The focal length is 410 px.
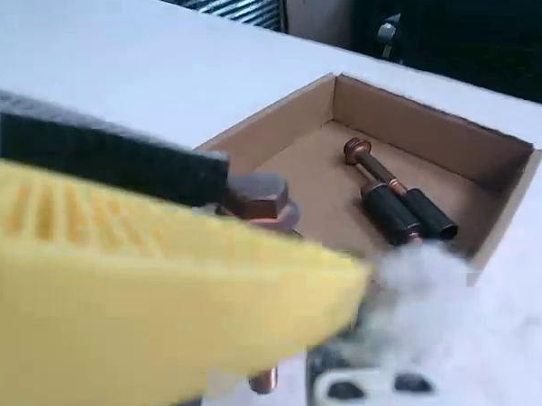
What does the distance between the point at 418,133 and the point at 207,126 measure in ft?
0.56

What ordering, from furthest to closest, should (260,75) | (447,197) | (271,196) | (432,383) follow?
(260,75), (447,197), (271,196), (432,383)

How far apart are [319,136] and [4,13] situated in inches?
18.71

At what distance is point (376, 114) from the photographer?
0.32 m

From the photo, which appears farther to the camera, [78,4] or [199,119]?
[78,4]

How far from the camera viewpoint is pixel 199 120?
1.173ft

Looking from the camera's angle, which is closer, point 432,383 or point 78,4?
point 432,383

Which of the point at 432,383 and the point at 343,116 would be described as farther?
the point at 343,116

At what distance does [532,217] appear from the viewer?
0.935 ft

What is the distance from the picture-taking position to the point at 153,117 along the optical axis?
0.36 m

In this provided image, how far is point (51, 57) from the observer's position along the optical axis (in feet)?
1.43

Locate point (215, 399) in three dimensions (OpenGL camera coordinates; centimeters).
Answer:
(-2.5, -8.9, -18.5)

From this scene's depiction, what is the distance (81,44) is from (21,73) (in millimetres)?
84

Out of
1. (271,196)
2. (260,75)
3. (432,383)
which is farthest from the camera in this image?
(260,75)

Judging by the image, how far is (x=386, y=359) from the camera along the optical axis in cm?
8.6

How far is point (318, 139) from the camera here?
0.33 m

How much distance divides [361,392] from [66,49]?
1.626 ft

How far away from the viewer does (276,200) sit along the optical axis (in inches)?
4.22

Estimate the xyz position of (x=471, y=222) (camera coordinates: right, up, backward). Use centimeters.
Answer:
(13.1, -1.3, -26.6)

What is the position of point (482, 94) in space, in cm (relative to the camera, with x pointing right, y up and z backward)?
(21.2, 10.9, -41.0)

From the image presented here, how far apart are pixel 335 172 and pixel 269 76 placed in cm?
17.5

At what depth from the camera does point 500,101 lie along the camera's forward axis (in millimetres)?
401

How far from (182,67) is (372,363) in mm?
408
